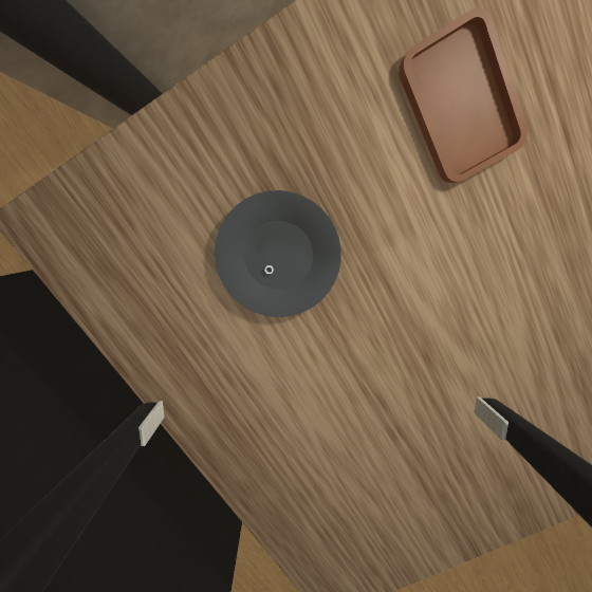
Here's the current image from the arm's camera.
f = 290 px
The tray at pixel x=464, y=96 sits thirty-two centimetres from the camera.
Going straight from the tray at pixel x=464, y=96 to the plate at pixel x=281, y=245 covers twenty-six centimetres.
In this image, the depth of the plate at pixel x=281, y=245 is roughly thirty-six centimetres.
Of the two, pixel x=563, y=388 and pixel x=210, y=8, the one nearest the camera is pixel x=563, y=388.
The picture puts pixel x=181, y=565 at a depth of sixty centimetres.
